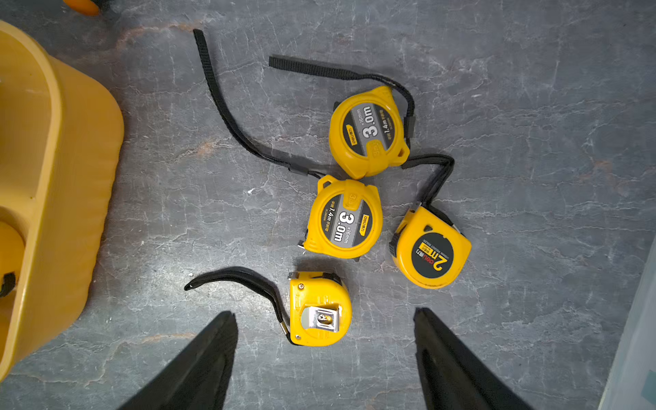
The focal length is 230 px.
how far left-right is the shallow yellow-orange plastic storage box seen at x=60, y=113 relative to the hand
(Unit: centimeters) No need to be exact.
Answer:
left by 17 centimeters
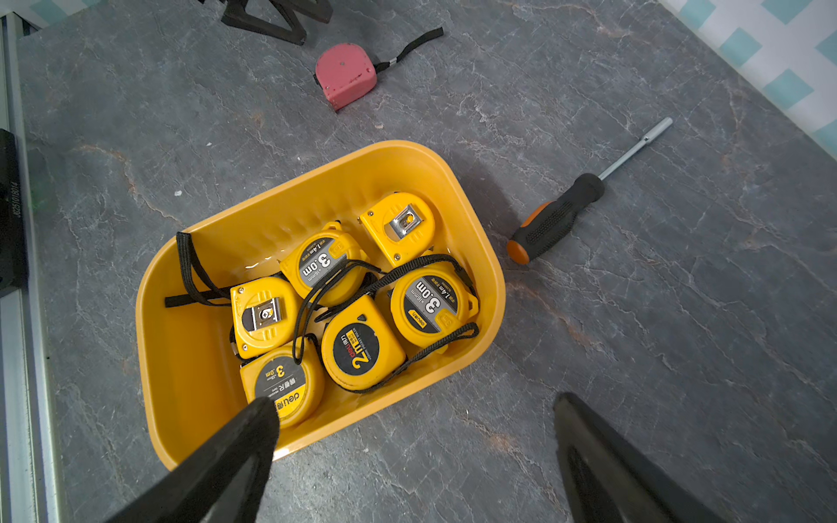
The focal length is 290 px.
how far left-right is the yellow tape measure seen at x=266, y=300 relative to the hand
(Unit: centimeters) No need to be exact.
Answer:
left by 12 centimeters
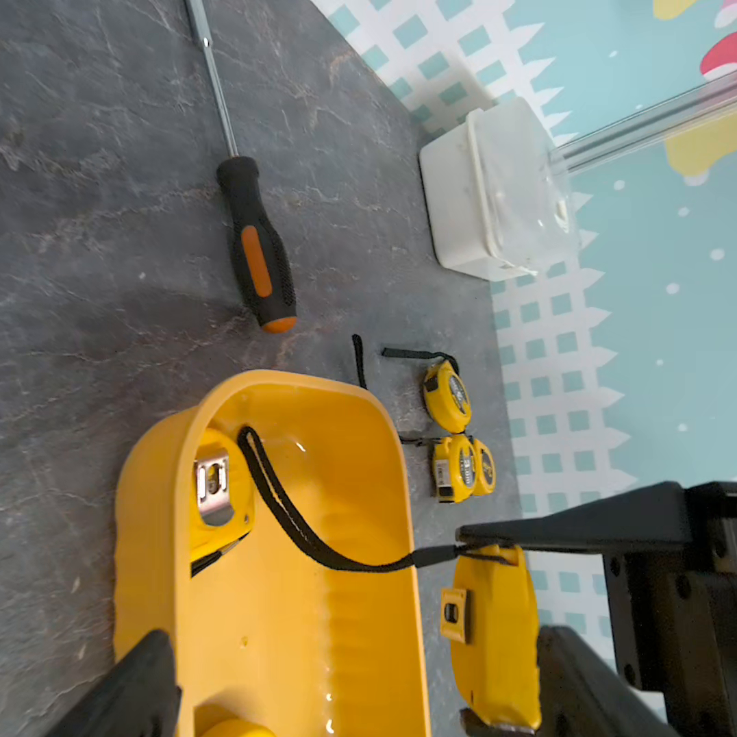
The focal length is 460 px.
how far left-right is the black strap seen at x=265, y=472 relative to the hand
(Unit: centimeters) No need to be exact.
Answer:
left by 5 centimeters
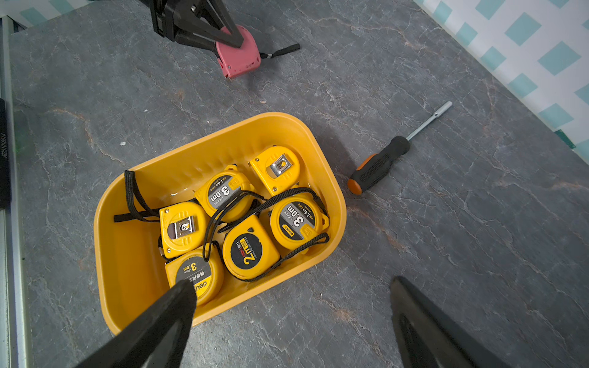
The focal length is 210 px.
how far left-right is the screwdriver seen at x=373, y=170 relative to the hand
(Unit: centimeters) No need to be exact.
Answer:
right by 10 centimeters
